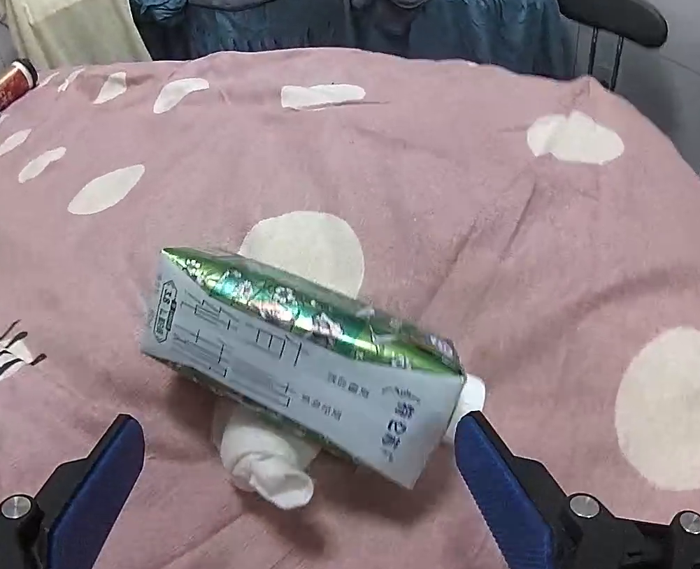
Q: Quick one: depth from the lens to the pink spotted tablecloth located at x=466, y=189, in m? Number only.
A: 0.221
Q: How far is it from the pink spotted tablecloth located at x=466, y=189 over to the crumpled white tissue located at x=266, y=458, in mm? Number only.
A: 165
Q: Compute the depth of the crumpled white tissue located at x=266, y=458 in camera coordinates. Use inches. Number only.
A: 5.6
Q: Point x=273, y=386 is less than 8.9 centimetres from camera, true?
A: no
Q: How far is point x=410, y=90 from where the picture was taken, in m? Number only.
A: 0.315
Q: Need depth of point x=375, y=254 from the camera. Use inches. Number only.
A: 8.4
